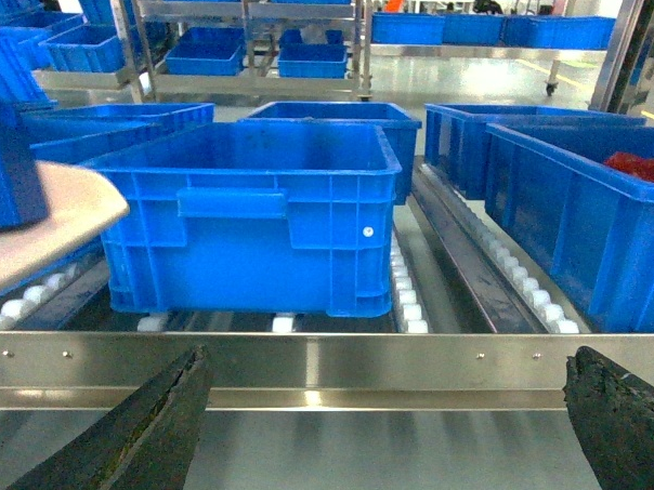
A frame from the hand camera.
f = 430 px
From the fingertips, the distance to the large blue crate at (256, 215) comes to 12.9in.
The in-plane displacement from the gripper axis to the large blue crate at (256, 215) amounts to 3.9in to the left and 3.6in down.
